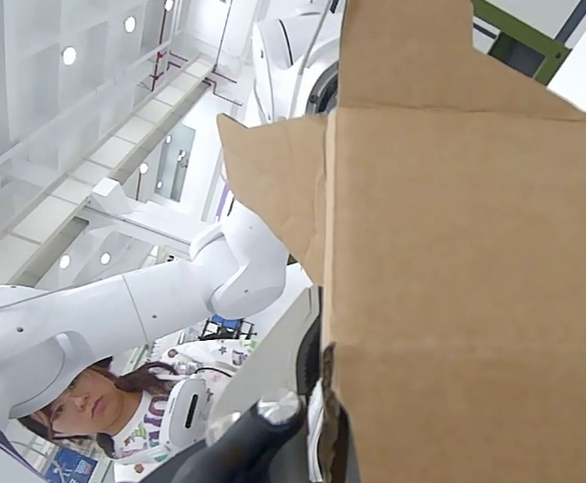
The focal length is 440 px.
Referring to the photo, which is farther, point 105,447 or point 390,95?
point 105,447

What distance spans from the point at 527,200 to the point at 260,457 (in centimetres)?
7.5

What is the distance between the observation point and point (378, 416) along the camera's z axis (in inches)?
2.31

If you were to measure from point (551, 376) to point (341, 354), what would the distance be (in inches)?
1.26

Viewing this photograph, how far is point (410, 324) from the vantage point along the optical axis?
67 millimetres

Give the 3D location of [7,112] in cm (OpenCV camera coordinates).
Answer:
(-316.7, -144.0, 522.8)

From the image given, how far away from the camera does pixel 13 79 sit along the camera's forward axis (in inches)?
202.31

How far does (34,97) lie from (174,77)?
89.87 inches

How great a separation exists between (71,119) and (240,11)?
287.7 cm

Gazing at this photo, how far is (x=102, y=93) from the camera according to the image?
6.50 m

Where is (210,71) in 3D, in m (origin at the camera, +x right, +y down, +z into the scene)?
(-1.280, -2.653, 7.134)

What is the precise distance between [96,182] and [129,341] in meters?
6.19

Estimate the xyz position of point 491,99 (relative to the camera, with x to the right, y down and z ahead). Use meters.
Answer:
(0.055, -0.040, 0.117)

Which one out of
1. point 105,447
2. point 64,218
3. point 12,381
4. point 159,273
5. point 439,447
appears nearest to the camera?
point 439,447

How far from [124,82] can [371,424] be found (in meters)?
7.56

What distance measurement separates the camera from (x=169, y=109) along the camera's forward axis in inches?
271.41

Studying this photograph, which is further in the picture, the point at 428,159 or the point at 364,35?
the point at 364,35

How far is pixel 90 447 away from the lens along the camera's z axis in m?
0.98

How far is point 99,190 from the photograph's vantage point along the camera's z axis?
19.510ft

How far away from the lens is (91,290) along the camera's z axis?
52.9 centimetres

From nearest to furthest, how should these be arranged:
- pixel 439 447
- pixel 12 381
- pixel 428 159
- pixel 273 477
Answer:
pixel 439 447
pixel 273 477
pixel 428 159
pixel 12 381

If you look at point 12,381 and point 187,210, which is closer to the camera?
point 12,381

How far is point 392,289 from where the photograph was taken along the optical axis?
7.3 centimetres
